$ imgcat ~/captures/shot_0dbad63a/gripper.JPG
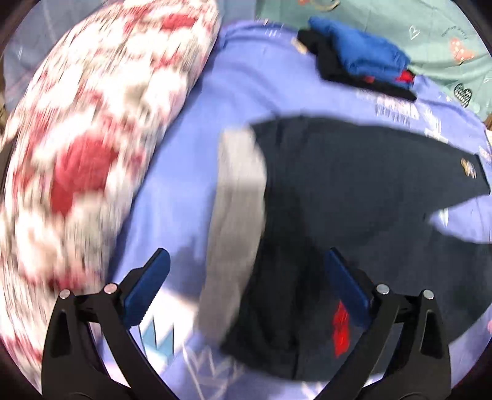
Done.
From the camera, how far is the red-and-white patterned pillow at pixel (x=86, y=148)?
127 millimetres

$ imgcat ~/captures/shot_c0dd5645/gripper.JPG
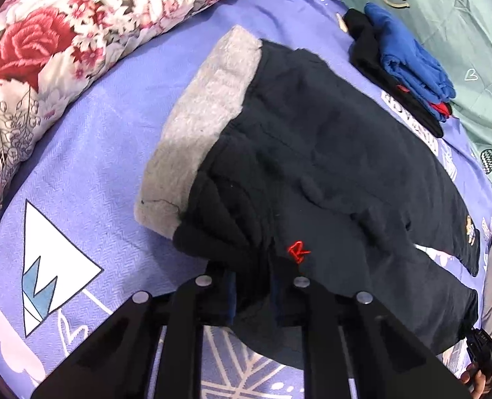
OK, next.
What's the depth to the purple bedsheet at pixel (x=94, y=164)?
122 millimetres

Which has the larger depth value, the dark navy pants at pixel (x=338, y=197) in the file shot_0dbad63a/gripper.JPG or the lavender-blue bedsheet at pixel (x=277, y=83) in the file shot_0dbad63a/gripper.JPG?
The lavender-blue bedsheet

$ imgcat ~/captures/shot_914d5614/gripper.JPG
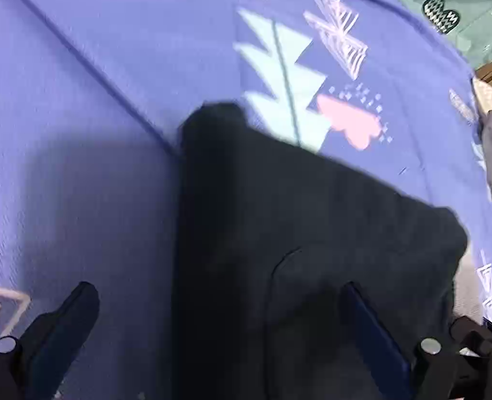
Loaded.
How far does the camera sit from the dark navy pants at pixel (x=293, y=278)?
115 millimetres

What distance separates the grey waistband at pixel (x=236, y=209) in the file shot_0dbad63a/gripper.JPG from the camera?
178 millimetres

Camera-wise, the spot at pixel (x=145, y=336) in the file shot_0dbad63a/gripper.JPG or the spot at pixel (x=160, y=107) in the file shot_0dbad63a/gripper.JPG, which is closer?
The spot at pixel (x=145, y=336) in the file shot_0dbad63a/gripper.JPG

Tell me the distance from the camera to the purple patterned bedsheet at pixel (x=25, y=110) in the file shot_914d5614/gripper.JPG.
126 millimetres

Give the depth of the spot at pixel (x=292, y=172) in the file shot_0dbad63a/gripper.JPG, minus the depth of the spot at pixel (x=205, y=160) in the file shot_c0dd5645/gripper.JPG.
72 millimetres

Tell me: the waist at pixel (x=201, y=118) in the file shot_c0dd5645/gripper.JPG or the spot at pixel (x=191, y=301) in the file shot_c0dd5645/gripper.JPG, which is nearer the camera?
The spot at pixel (x=191, y=301) in the file shot_c0dd5645/gripper.JPG

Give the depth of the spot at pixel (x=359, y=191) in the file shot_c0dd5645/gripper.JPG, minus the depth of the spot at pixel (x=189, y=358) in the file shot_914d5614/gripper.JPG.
46 millimetres

